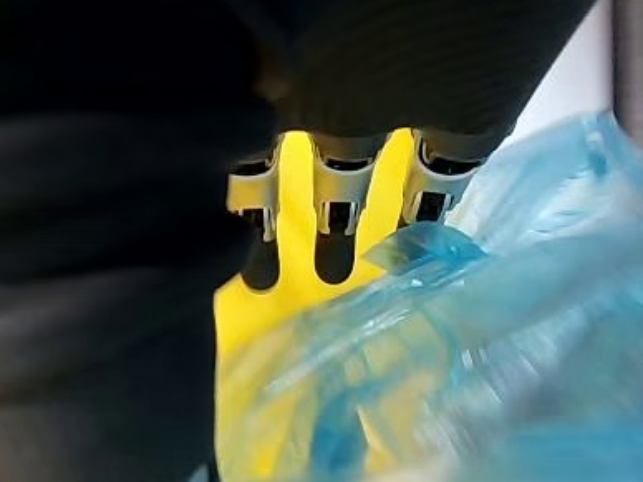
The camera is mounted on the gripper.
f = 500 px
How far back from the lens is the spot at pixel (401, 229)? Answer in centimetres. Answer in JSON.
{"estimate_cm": 16.2}
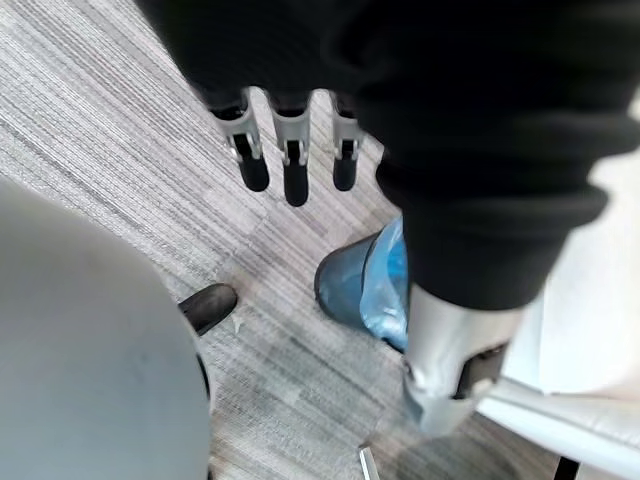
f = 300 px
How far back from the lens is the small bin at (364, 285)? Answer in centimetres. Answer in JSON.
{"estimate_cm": 40.4}
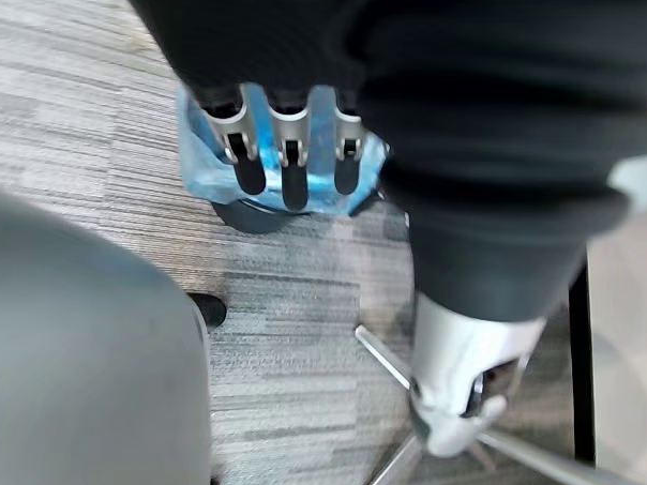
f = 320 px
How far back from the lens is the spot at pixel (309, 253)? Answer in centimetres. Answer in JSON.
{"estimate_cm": 62.6}
